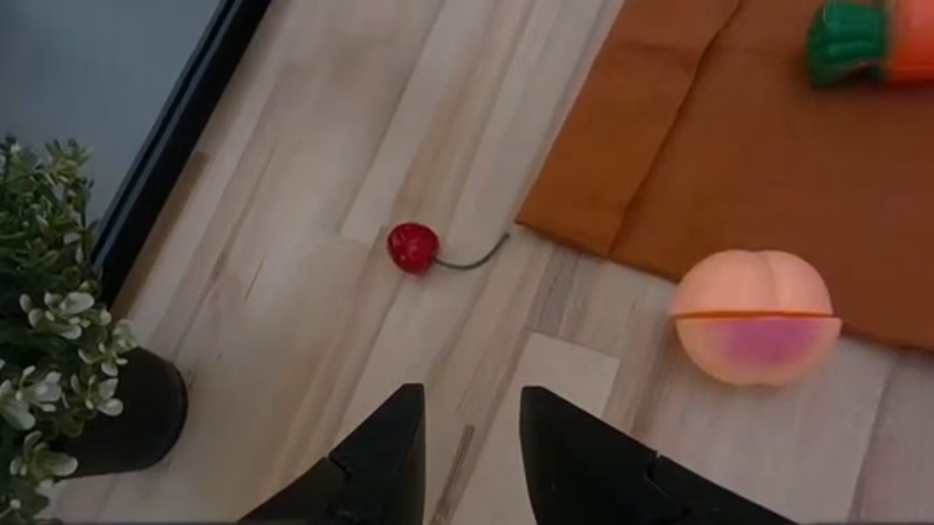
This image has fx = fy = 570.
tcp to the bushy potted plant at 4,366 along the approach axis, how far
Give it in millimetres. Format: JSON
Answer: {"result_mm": 63}
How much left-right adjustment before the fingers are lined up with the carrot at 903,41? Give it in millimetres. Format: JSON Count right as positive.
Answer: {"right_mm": 178}
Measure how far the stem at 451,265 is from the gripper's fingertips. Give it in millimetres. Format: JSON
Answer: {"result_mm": 186}
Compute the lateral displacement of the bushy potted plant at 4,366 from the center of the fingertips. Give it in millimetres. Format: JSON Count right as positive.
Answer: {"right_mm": -142}
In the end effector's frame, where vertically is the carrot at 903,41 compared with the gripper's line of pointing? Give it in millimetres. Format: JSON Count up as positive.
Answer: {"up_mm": 83}
